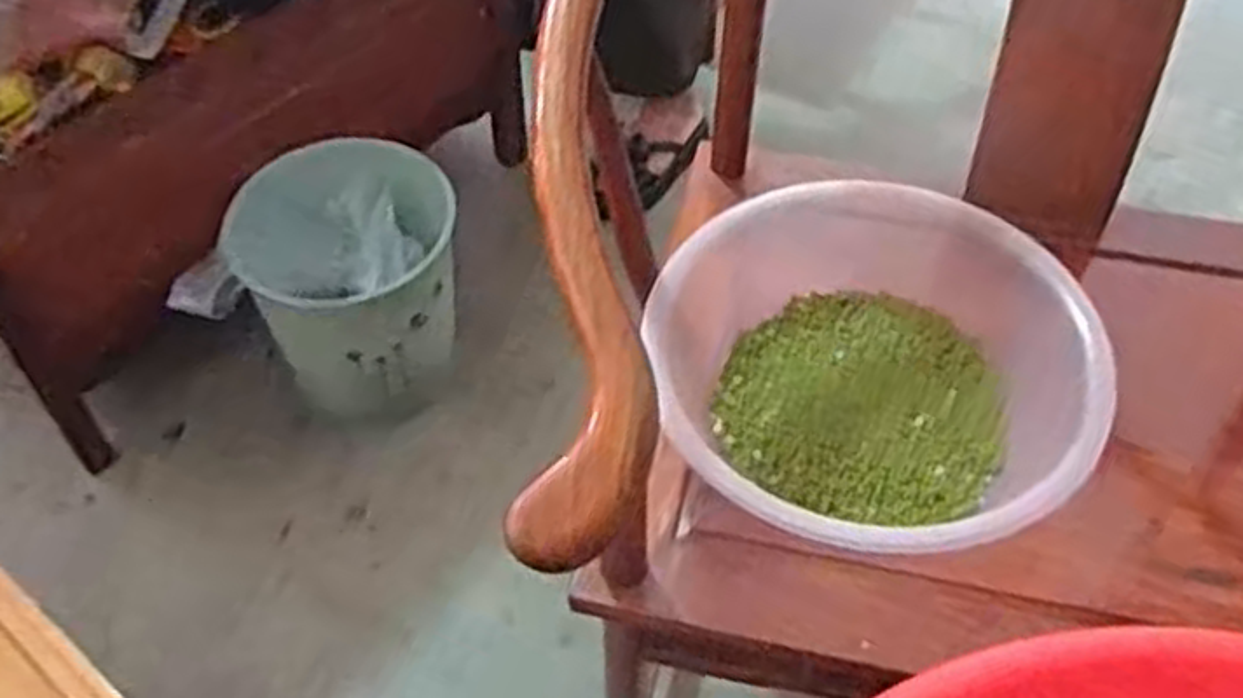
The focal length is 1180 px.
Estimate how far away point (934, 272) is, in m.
0.774
